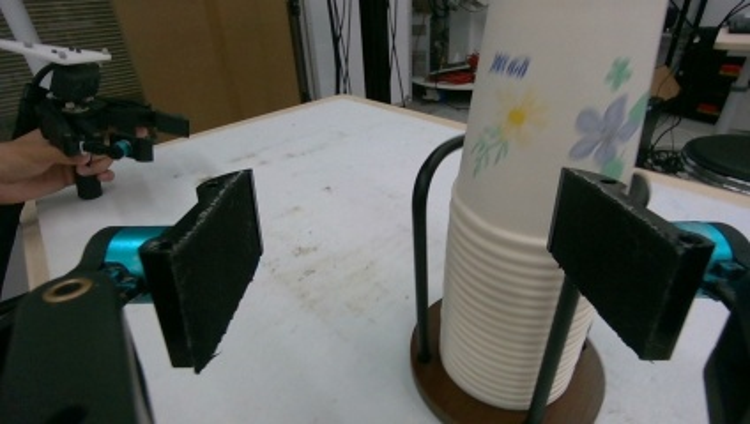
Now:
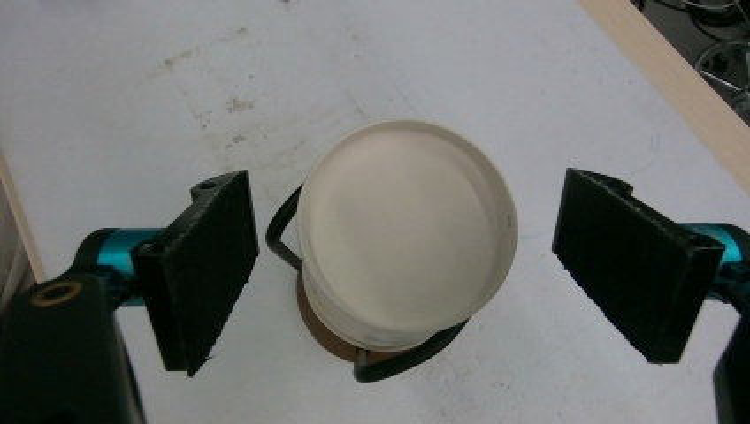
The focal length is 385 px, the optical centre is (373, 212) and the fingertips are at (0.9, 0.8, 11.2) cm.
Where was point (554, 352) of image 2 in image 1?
out of view
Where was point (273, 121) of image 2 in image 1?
[339, 254]
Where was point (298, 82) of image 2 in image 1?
[353, 227]
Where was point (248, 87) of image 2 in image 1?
[309, 238]
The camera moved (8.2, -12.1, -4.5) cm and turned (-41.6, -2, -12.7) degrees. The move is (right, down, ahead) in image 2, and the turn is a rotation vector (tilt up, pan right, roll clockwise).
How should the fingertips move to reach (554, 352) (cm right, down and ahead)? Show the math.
Match in image 1: out of view, so can't triangulate
Depth by eye ≈ 26.9 cm
Right of the camera = (x - centre x) · depth / focal length = (554 - 373) · 26.9 / 385 = 12.6 cm
Down from the camera = (y - centre y) · depth / focal length = (352 - 212) · 26.9 / 385 = 9.8 cm
Offset = (right, down, depth) - fingertips = (12.6, 9.8, 26.9) - (0.9, 0.8, 11.2) = (11.7, 9.0, 15.7) cm
Between the fingers? no
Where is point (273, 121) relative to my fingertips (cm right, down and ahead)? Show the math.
Match in image 1: (339, 254)
Lens distortion: small
With the camera's turn undone = (339, 254) rotated by (41.6, 2, 12.7) degrees = (374, -68)
Disparity in y = -68 - 121 = -189 px
Pixels from centre = -68 - 212 = -280 px
Depth = (focal length · move down - pixels from centre · move ahead) / disparity = (385 · (-12.1) - (-280) · (-4.5)) / (-189) = (-4658.5 - 1260) / (-189) = -5918.5 / (-189) = 31.3 cm
Right of the camera = (x - centre x) · depth / focal length = (273 - 373) · 31.3 / 385 = -8.1 cm
Down from the camera = (y - centre y) · depth / focal length = (121 - 212) · 31.3 / 385 = -7.4 cm
Offset = (right, down, depth) - fingertips = (-8.1, -7.4, 31.3) - (0.9, 0.8, 11.2) = (-9.0, -8.2, 20.1) cm
Between the fingers? no
